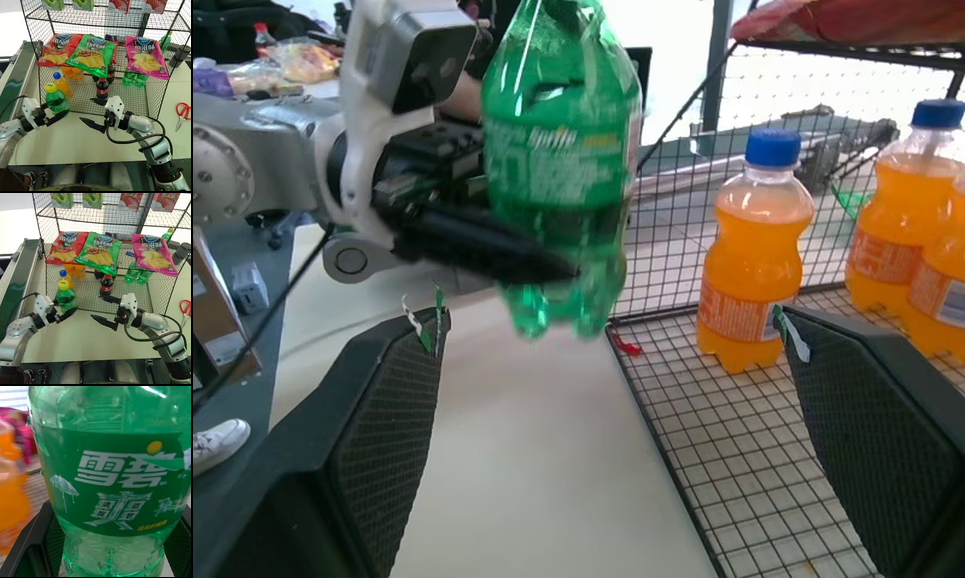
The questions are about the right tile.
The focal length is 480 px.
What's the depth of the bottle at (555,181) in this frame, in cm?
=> Approx. 17.4 centimeters
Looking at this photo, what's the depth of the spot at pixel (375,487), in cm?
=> Approx. 6.4 centimeters
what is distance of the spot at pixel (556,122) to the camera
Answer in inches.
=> Approx. 6.5 inches
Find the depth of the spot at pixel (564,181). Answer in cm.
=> Approx. 17.3 centimeters
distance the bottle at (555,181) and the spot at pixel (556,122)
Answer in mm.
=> Approx. 21 millimeters
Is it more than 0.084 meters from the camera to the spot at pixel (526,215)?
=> Yes
